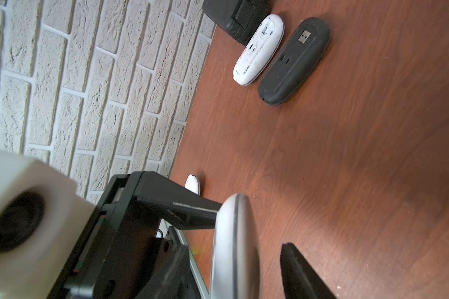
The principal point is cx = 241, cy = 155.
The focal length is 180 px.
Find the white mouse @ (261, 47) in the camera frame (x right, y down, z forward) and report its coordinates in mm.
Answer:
(41, -156, 283)
